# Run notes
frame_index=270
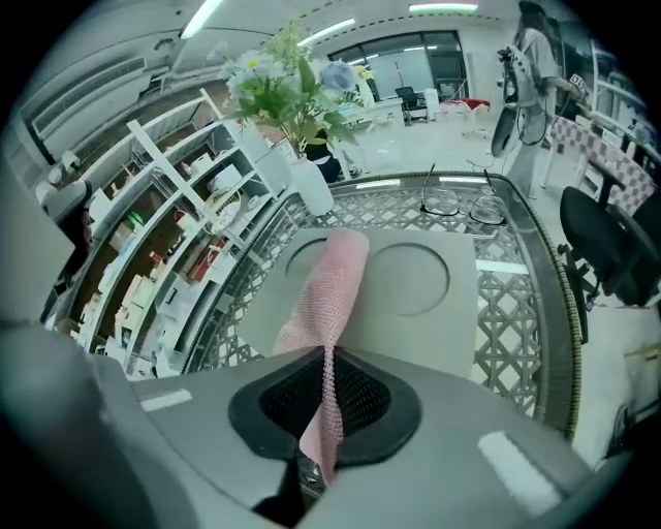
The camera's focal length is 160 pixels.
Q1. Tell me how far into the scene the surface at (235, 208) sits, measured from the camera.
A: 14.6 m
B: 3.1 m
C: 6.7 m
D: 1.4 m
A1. D

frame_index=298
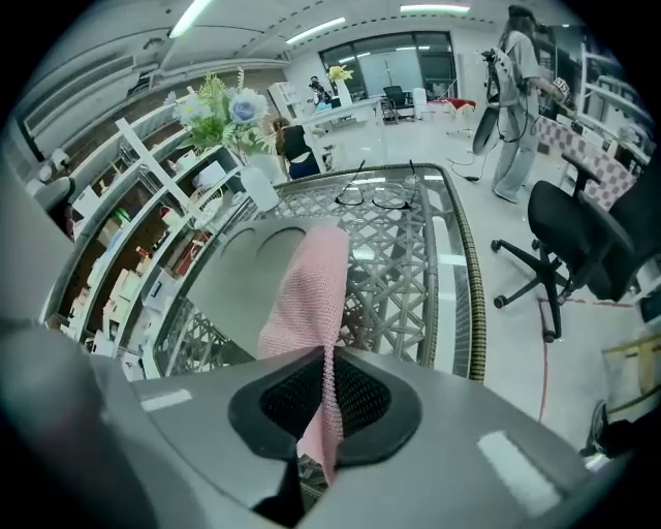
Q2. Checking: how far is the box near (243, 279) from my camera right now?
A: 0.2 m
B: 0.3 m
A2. A

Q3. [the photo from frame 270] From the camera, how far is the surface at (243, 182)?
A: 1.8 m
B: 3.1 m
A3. A

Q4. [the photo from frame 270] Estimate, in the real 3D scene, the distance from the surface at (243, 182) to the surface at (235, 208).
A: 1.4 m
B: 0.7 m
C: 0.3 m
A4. B

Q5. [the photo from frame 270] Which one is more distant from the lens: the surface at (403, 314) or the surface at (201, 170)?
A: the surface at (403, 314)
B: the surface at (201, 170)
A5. B

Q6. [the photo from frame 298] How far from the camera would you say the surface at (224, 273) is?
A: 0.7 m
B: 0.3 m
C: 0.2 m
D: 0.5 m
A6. C

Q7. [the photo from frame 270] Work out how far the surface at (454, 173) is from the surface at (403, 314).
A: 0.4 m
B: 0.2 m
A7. A

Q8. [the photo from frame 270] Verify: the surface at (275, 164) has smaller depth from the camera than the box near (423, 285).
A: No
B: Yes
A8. A

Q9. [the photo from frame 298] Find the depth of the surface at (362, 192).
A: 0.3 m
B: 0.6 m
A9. A

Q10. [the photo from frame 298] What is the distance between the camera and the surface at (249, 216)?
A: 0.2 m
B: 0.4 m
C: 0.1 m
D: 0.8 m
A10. B

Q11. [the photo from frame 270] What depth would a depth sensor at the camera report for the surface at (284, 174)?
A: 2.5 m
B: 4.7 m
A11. A

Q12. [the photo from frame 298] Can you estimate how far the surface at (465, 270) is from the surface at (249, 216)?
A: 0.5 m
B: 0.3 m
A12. A

